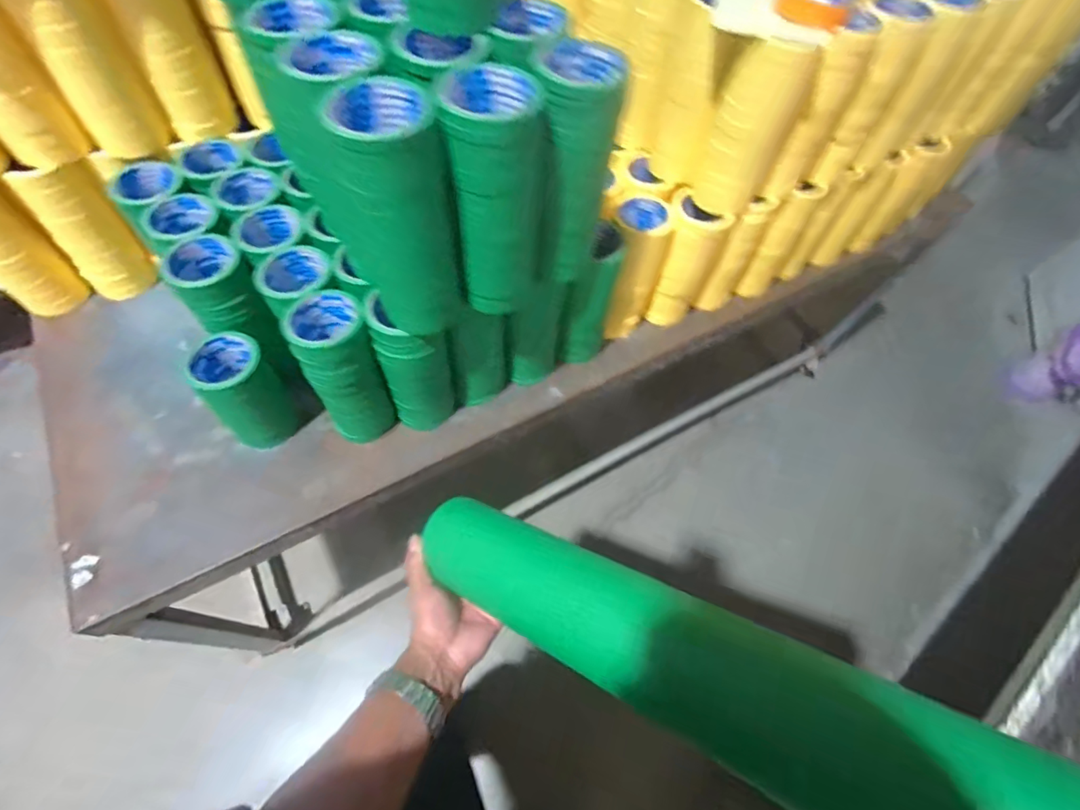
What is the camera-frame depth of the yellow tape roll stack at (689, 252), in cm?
85.3
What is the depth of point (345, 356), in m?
0.663
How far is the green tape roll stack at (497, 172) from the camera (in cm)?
54.9
